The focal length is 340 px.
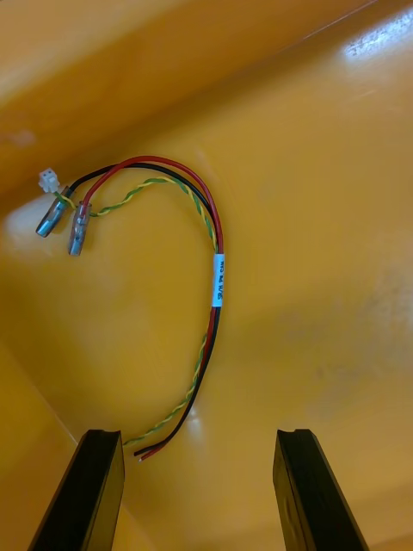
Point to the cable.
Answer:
(215, 275)

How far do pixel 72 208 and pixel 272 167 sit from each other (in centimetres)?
8.2

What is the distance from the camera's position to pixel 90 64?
0.231ft

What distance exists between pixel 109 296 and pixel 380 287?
12.0 cm

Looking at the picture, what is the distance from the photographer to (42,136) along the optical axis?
9.5 cm

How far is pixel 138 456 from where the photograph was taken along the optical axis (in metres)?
0.181

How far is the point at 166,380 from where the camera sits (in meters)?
0.165

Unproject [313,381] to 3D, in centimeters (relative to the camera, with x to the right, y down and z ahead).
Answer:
(5.6, 5.2, 16.5)

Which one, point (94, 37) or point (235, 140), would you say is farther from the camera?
point (235, 140)

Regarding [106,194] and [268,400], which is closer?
[106,194]

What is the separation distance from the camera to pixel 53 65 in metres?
0.066

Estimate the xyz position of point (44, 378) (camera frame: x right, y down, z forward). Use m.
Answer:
(-0.076, 0.051, 0.165)

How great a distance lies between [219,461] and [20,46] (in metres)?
0.191

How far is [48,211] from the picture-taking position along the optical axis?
136mm

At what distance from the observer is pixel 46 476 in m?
0.157

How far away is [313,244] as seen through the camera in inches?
5.65

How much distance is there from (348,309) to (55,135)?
13.5 centimetres

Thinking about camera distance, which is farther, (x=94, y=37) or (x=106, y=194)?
(x=106, y=194)
